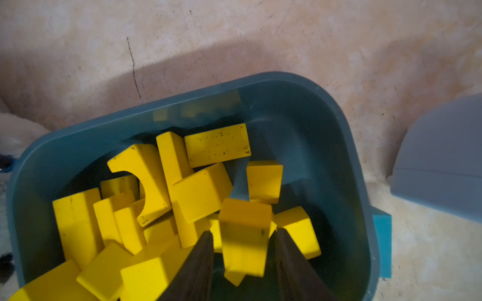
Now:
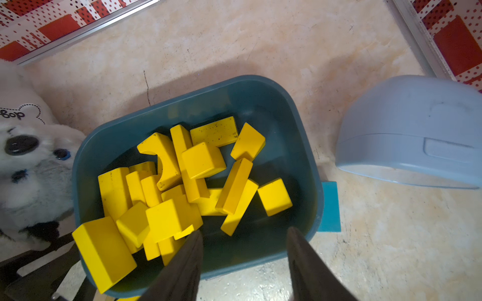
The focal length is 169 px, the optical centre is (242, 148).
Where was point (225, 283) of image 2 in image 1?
out of view
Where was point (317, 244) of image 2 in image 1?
hidden
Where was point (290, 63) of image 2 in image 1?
[334, 42]
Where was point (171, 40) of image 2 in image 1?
out of view
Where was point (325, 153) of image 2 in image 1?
[372, 171]
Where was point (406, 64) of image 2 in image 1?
out of view
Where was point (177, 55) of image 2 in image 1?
[175, 18]
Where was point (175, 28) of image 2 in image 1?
out of view
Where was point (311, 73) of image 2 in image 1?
[363, 59]
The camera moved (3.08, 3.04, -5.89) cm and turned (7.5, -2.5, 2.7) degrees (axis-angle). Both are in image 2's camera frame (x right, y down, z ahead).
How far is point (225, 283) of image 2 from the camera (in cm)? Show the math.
In image 1: out of view, so can't triangulate
Depth by eye ≈ 21.1 cm
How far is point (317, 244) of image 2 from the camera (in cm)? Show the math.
In image 1: hidden, so can't triangulate
Depth by eye ≈ 20.5 cm
